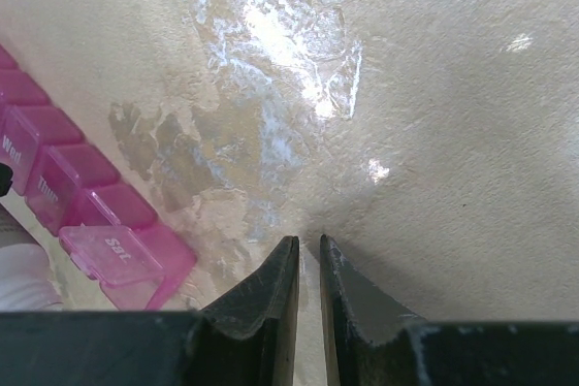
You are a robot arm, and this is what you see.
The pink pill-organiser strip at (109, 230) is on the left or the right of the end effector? Looks like left.
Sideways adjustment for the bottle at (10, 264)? 11 centimetres to the left, more or less.
